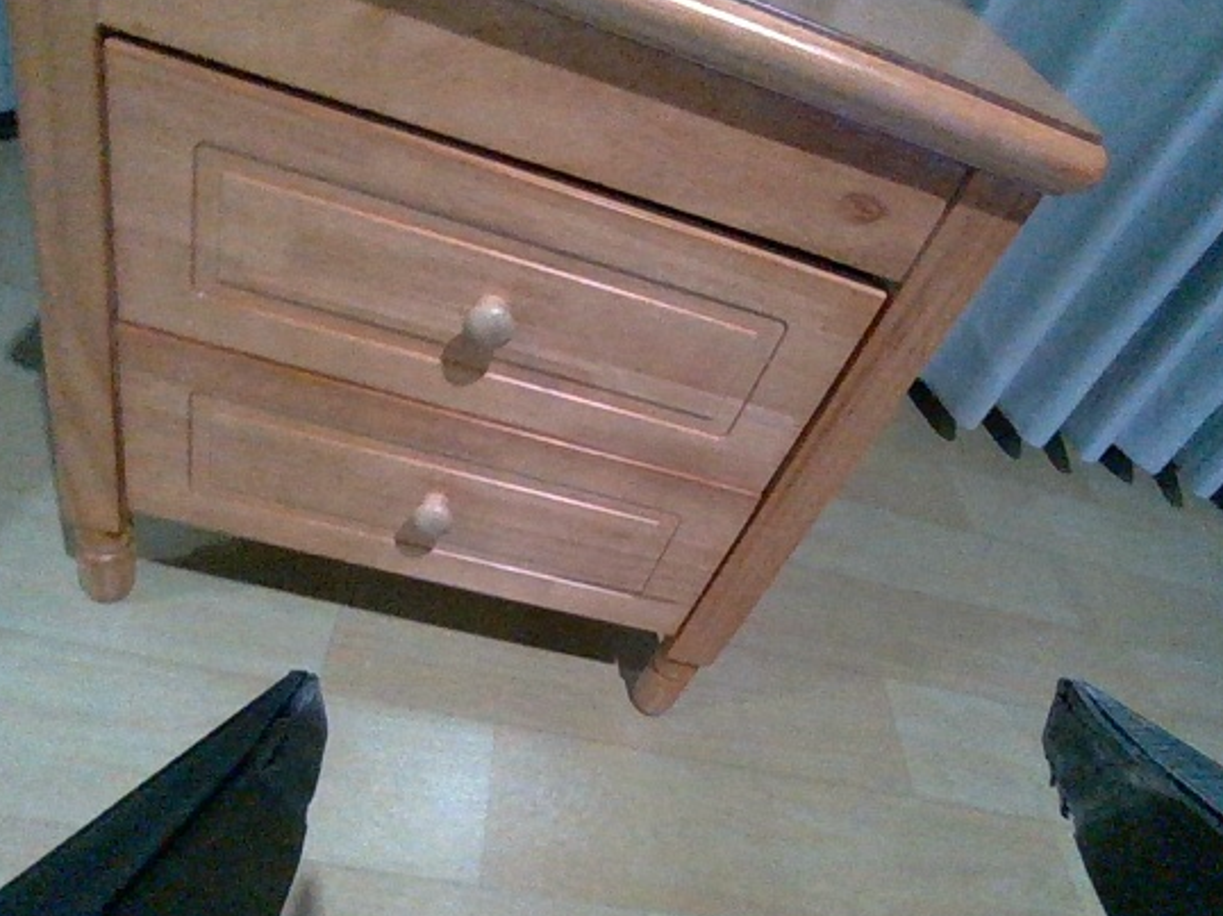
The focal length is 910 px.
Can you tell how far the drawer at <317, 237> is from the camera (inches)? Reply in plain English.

The estimated depth of the drawer at <317, 237> from the camera is 16.7 in.

